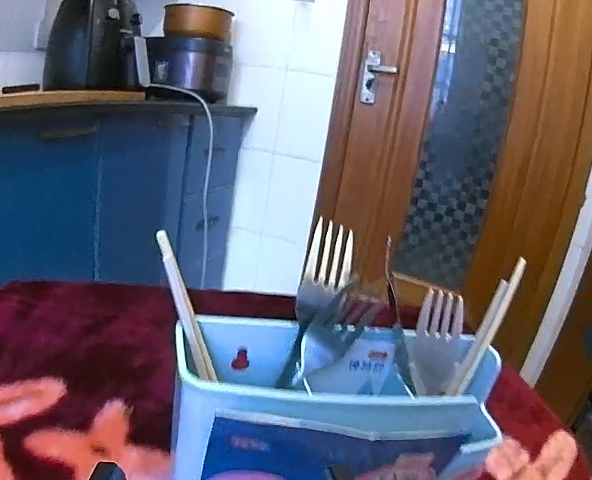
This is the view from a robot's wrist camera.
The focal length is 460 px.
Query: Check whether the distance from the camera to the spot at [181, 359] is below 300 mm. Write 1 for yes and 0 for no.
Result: 1
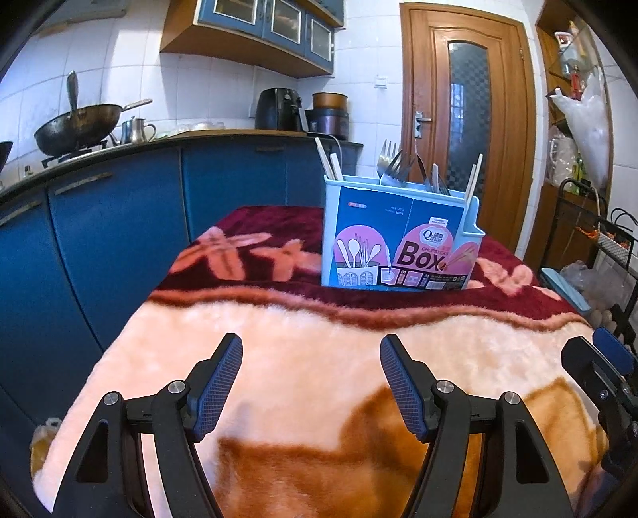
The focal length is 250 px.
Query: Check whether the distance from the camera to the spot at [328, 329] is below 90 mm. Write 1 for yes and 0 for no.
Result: 0
